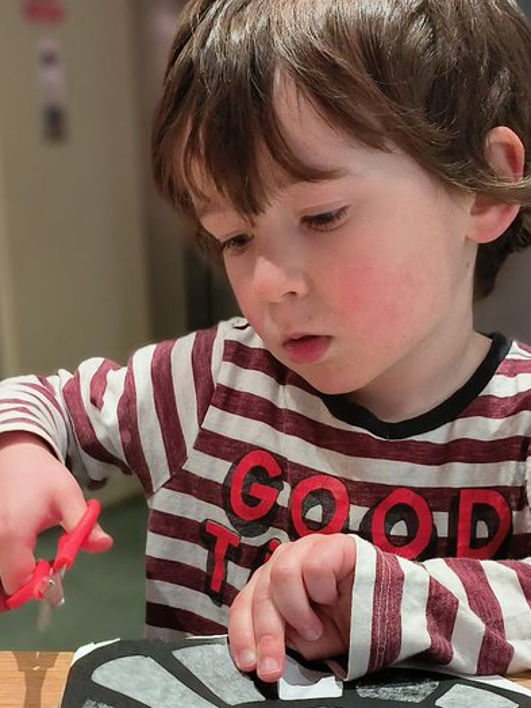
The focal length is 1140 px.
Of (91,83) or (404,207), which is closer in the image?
(404,207)

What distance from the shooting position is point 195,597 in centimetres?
77

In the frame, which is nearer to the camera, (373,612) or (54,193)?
(373,612)

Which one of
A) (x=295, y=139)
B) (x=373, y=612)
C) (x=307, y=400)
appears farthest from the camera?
(x=307, y=400)

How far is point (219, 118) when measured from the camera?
25.6 inches

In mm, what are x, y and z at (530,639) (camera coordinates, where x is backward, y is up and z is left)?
(-522, -134, -124)

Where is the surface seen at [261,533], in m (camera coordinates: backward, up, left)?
(-0.75, -0.12, 0.00)

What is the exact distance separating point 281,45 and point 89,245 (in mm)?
2140

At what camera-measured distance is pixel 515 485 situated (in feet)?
2.38

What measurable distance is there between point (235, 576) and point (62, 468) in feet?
0.53

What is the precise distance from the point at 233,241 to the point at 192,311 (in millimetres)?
2307

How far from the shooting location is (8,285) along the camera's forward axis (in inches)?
101

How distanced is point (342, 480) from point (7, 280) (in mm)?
1933

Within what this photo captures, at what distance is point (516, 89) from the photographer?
75cm

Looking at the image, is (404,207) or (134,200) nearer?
(404,207)

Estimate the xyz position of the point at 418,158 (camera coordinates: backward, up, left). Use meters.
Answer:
(-0.67, 0.11, -0.09)

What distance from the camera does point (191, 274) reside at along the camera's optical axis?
2.96 meters

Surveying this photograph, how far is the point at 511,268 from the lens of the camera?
1782 millimetres

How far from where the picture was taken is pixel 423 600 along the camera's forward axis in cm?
52

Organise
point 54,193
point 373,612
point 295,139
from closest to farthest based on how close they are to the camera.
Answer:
1. point 373,612
2. point 295,139
3. point 54,193

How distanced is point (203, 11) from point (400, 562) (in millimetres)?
368

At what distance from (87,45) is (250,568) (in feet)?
7.11

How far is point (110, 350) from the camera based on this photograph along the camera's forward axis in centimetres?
278
